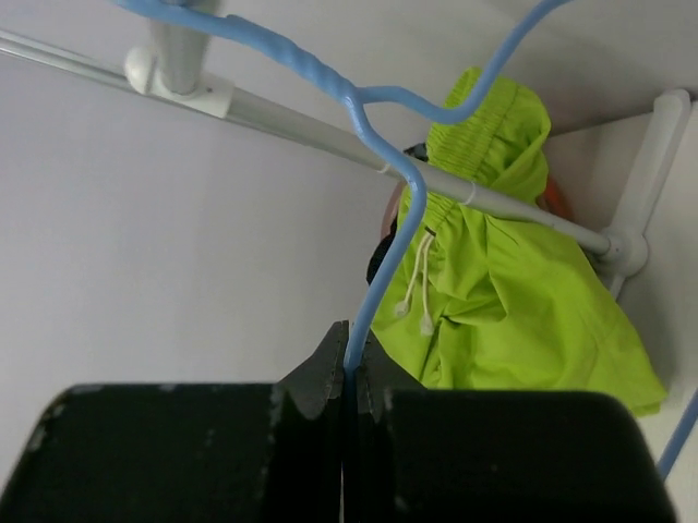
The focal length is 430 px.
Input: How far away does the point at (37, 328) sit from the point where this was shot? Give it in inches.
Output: approx. 27.9 inches
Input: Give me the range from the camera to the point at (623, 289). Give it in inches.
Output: approx. 16.8 inches
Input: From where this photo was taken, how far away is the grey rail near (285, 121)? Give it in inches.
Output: approx. 11.7 inches
